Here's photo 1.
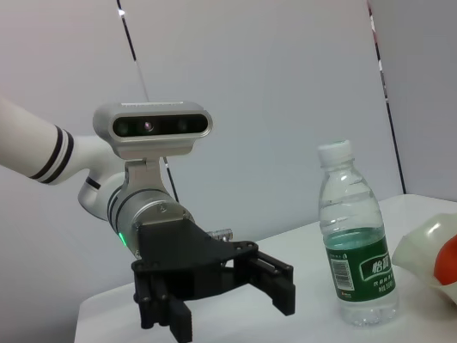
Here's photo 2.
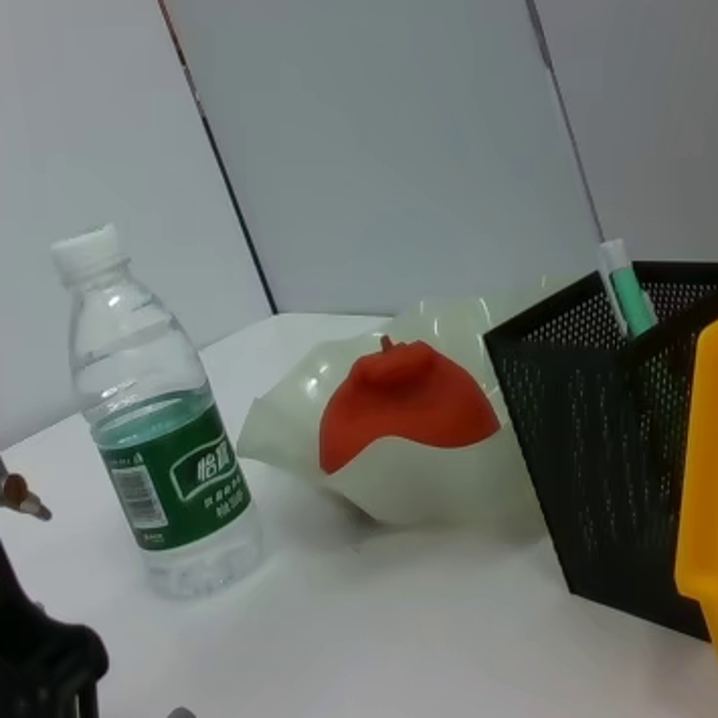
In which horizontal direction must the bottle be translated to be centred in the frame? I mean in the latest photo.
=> right
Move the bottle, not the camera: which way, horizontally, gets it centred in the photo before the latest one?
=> left
